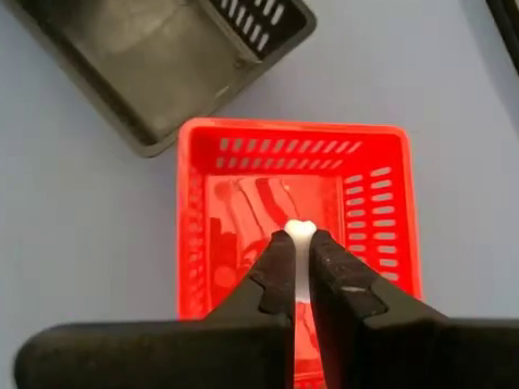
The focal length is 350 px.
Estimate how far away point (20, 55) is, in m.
0.199
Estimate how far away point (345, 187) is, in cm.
22.3
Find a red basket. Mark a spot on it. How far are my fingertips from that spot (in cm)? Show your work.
Where the fingertips would meet: at (299, 255), depth ≈ 10.9 cm
Red basket: at (268, 172), depth ≈ 21.5 cm
Forward = object depth - fingertip depth = 21.5 - 10.9 = 10.6 cm
Right of the fingertips ≈ -0.8 cm
Down from the fingertips ≈ -3.2 cm
Total distance = √(forward² + right² + down²) = √(10.6² + (-0.8)² + (-3.2)²) = 11.1 cm
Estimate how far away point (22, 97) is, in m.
0.197
